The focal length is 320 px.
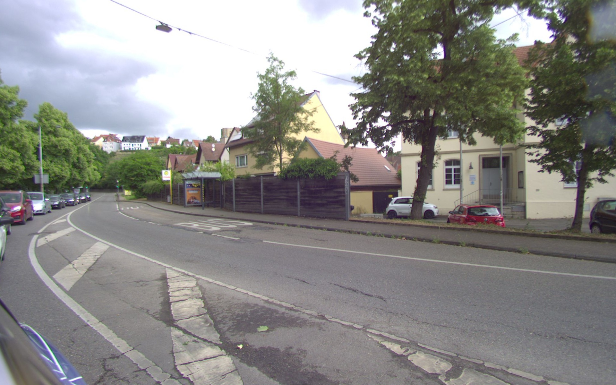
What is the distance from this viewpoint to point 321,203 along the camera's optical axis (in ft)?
48.2

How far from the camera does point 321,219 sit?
47.5 ft

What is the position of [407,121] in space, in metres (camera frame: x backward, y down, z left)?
(-15.10, -3.21, -4.91)

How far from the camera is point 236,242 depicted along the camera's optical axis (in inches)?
386

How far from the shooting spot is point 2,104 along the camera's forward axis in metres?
34.2

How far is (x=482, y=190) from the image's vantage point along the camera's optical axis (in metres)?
23.0

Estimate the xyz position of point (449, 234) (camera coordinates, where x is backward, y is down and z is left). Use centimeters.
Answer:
(-946, 122, -432)

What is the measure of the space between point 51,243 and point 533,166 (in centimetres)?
2423

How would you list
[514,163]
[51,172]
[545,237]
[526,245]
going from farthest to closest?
[51,172] > [514,163] > [545,237] > [526,245]

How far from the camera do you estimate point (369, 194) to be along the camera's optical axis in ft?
86.6

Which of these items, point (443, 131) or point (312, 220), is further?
point (443, 131)

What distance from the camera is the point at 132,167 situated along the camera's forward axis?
4780 cm

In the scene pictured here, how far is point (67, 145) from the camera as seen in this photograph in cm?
4939

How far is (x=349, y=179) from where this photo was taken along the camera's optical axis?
1370 cm

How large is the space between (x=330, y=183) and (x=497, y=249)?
304 inches

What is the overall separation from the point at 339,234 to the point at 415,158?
16.5 meters

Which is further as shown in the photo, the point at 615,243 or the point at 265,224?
the point at 265,224

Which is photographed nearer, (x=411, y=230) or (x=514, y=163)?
(x=411, y=230)

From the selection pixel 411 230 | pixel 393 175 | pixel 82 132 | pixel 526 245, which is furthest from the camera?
pixel 82 132

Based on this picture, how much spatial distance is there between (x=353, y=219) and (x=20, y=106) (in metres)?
41.7

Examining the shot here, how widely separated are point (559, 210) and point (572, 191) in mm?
1321

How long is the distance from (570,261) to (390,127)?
12323mm

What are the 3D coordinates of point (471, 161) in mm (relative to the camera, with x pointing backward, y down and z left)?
(-23339, -2135, -12254)
